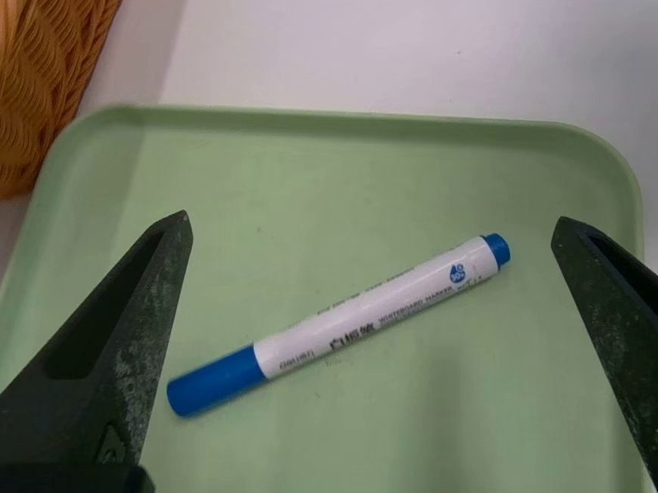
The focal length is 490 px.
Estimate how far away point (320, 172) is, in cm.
22.5
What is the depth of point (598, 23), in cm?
22.8
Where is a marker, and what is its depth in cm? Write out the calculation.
Pixel: (339, 326)
Endpoints: (169, 404), (508, 246)
Span in pixels = √((508 − 169)² + (404 − 246)²) = 374 px
Actual span ≈ 14.4 cm
Depth = focal length × actual span ÷ span in pixels = 490 × 14.4 ÷ 374 = 18.9 cm
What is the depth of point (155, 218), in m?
0.232
